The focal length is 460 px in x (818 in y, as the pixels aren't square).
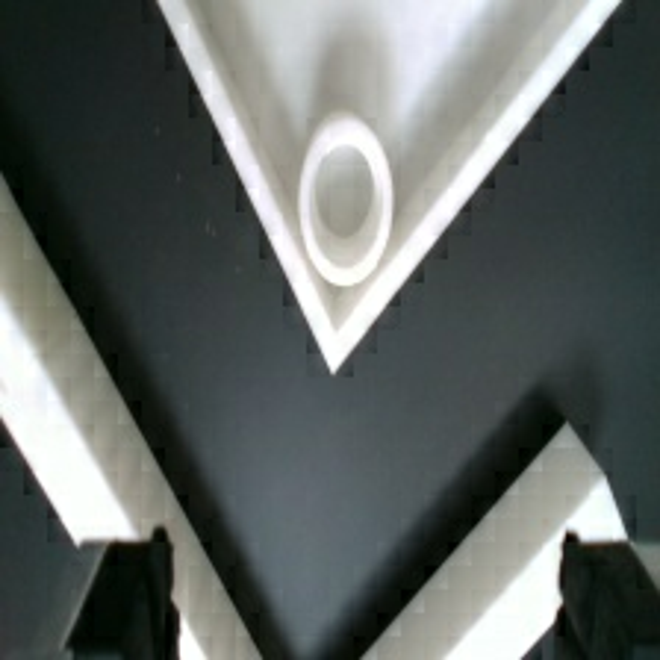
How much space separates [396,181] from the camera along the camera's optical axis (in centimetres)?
18.8

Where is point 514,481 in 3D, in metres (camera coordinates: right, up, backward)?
(0.082, -0.040, -0.214)

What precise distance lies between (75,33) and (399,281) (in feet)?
0.436

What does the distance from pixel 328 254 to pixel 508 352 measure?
88mm

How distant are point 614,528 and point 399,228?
0.369 ft

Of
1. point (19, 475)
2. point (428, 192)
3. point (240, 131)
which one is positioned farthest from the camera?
point (19, 475)

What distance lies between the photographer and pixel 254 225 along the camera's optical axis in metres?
0.191

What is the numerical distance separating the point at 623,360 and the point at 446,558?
0.093m

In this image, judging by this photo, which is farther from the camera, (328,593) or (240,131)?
(328,593)

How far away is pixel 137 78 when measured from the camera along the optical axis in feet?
0.590

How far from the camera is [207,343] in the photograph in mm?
198

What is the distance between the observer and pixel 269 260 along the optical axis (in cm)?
19.4

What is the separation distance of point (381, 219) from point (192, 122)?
0.257 ft

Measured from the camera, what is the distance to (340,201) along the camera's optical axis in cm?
18.8

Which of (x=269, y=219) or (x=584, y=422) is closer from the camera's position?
(x=269, y=219)

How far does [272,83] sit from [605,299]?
0.491 feet

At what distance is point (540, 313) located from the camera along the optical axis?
0.201 m

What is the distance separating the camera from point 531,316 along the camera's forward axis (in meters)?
0.202

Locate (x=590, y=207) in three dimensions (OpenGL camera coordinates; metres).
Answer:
(0.107, 0.027, -0.195)

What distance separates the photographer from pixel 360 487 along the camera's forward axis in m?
0.211

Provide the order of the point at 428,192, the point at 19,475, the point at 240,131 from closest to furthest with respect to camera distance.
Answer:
the point at 240,131 → the point at 428,192 → the point at 19,475

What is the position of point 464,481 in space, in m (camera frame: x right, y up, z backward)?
(0.059, -0.040, -0.213)

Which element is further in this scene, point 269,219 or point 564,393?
point 564,393
